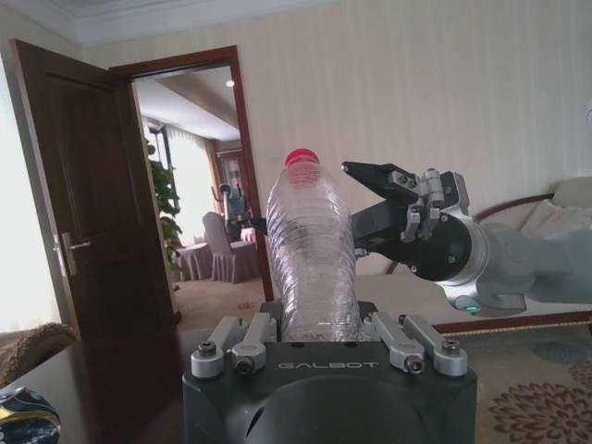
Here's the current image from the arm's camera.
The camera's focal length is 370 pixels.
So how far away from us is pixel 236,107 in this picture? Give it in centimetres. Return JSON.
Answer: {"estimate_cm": 246.5}
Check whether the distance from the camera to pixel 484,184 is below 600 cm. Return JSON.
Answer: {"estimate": true}
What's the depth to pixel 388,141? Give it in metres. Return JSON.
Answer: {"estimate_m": 2.428}
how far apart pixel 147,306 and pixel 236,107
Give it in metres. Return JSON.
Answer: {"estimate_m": 1.515}
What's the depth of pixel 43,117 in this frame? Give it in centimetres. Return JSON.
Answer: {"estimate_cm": 189.2}
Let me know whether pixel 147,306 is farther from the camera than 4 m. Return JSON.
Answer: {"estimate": false}
